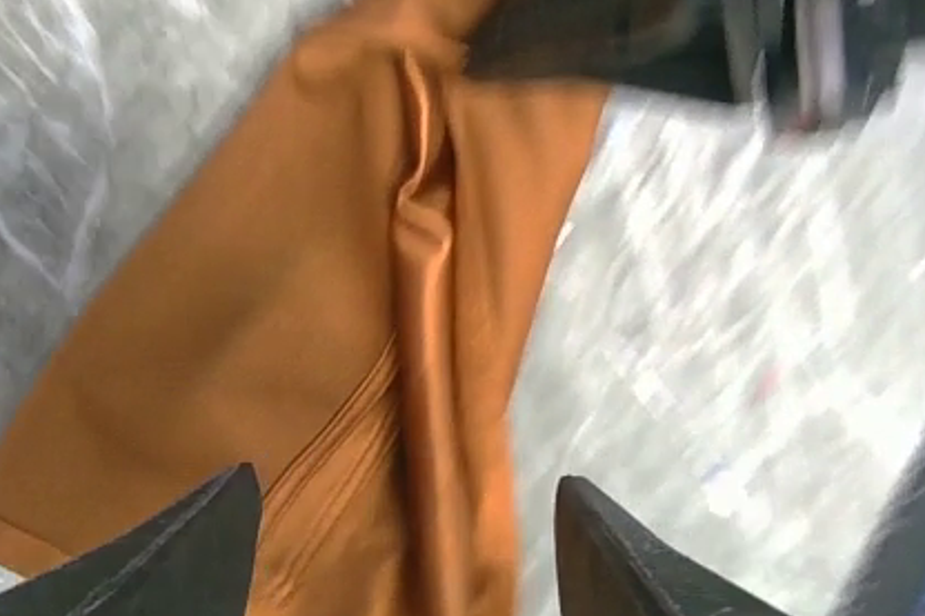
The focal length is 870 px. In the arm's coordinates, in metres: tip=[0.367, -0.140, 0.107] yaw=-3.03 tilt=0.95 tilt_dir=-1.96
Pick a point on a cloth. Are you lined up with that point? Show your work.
Cloth: at (316, 321)
Going straight down, the gripper lands at: (224, 433)
Offset right in the image ≈ 0.025 m
Offset up in the image ≈ 0.029 m
Image right, in the arm's axes = (cos(yaw), sin(yaw)) = (cos(-3.03), sin(-3.03)) = (-0.994, -0.111)
Image up, in the arm's axes = (-sin(yaw), cos(yaw)) = (0.111, -0.994)
Move = offset right · image right + offset up · image up = 0.025 · (-0.994, -0.111) + 0.029 · (0.111, -0.994) = (-0.022, -0.032) m
Target = tip + move = (0.367, -0.140) + (-0.022, -0.032) = (0.345, -0.172) m
Length of the move = √((-0.022)² + (-0.032)²) = 0.039 m
Lined up (within 0.02 m)? 0.039 ≥ 0.02, so no
